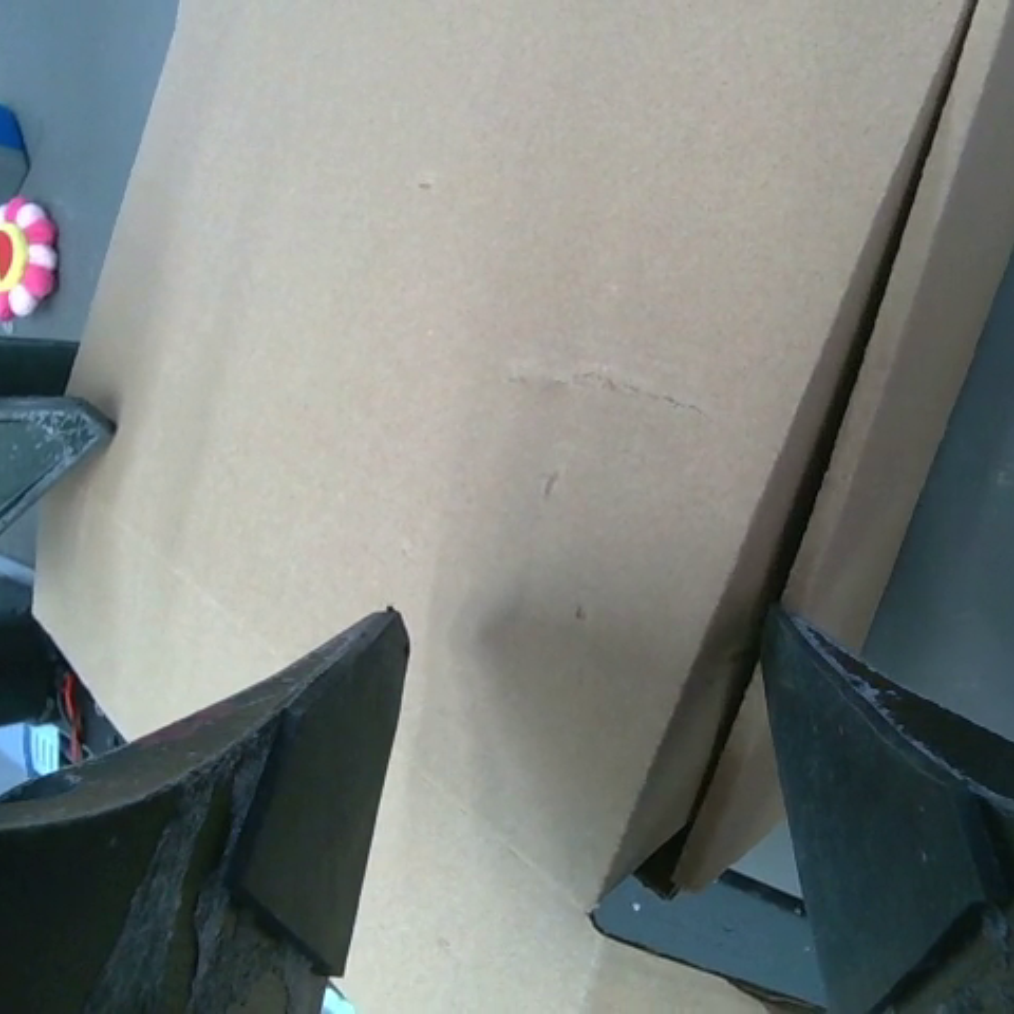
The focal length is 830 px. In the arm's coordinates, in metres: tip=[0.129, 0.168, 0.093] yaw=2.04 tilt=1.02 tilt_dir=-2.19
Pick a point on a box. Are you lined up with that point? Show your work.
Box: pixel (480, 322)
Where the gripper would land if it went straight down: (583, 626)
Error right in the picture ≈ -0.030 m
Error up in the picture ≈ 0.059 m
Picture right, in the arm's axes = (cos(yaw), sin(yaw)) = (cos(2.04), sin(2.04)) = (-0.452, 0.892)
Picture up, in the arm's axes = (-sin(yaw), cos(yaw)) = (-0.892, -0.452)
Move = error right * picture right + error up * picture up = -0.030 * (-0.452, 0.892) + 0.059 * (-0.892, -0.452) = (-0.039, -0.053) m
New position = tip + move = (0.129, 0.168) + (-0.039, -0.053) = (0.090, 0.115) m
Length of the move = sqrt((-0.039)^2 + (-0.053)^2) = 0.066 m
Lined up (within 0.02 m)? 0.066 >= 0.02, so no
